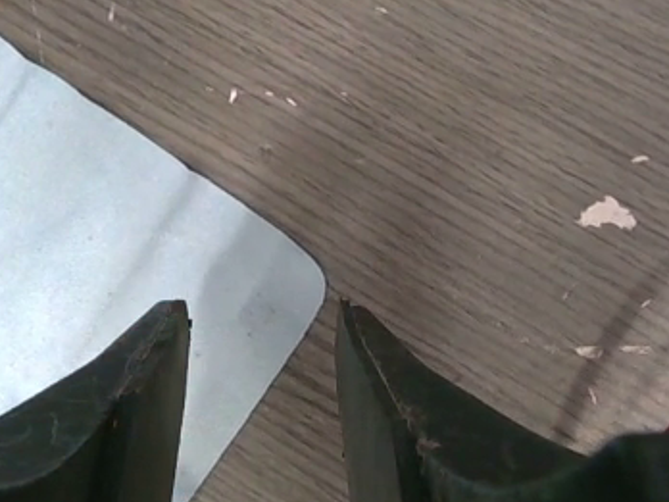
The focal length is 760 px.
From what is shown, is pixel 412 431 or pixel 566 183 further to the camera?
pixel 566 183

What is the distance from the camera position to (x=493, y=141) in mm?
160

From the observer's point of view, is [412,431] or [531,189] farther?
[531,189]

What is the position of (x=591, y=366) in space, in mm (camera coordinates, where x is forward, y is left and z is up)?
(161, -53, -24)

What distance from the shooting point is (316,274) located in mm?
166

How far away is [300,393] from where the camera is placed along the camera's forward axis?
0.169 metres

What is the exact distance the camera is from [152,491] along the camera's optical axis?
0.109m

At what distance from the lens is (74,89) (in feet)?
0.557

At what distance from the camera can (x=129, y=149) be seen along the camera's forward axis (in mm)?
169

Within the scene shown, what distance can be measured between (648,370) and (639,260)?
23 millimetres

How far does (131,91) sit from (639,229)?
0.371 feet

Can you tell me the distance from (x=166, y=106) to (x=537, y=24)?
0.081 metres

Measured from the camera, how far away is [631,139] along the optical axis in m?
0.157

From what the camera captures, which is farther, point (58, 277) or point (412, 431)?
point (58, 277)

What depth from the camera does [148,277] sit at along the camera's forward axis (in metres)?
0.172

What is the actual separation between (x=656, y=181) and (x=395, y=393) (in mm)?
88

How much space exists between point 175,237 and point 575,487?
0.450ft

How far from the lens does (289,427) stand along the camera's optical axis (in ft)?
0.559

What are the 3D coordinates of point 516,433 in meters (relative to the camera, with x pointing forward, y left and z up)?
(0.086, -0.020, -0.020)

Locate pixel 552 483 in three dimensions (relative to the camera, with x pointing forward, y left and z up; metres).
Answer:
(0.044, -0.012, -0.013)

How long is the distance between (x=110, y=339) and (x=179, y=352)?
1.70 inches
